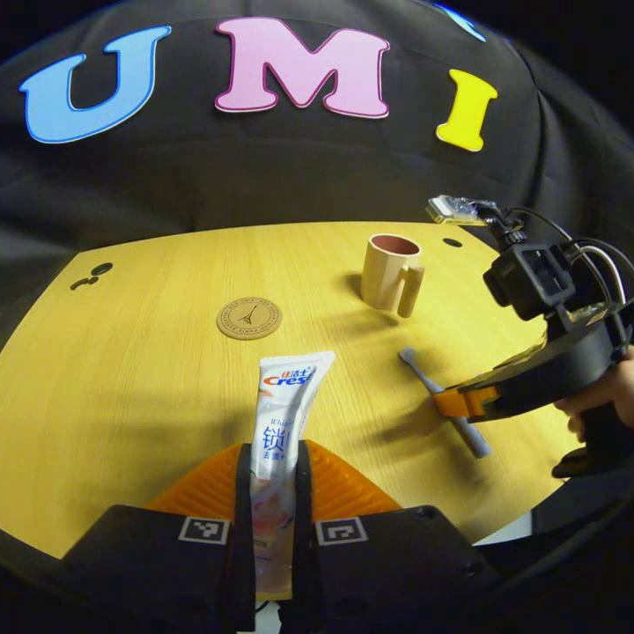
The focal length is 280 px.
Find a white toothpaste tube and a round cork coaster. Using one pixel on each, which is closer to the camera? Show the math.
White toothpaste tube: at (283, 415), depth ≈ 13.7 cm
Round cork coaster: at (250, 319), depth ≈ 38.7 cm
Compare the depths: 13.7 < 38.7
Closer: white toothpaste tube
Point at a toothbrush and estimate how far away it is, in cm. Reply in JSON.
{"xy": [427, 379], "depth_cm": 27.5}
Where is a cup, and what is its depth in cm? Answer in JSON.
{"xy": [390, 273], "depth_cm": 34.4}
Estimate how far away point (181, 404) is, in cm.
27.8
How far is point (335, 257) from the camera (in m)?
0.521
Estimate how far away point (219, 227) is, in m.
0.632
